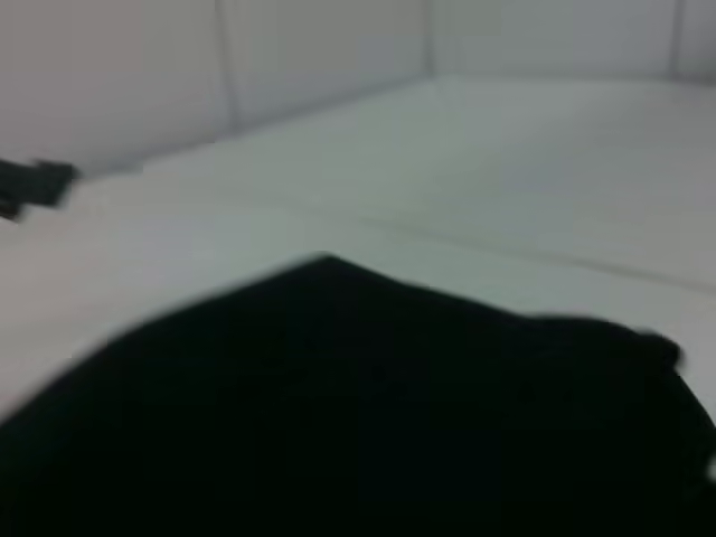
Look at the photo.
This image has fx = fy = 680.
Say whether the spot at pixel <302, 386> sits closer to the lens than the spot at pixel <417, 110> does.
Yes.
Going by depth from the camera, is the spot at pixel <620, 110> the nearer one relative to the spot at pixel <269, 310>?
No.
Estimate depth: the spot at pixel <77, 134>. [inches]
31.3
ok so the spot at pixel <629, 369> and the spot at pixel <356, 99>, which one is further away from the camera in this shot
spot at pixel <356, 99>
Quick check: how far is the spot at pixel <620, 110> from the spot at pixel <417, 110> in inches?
12.1
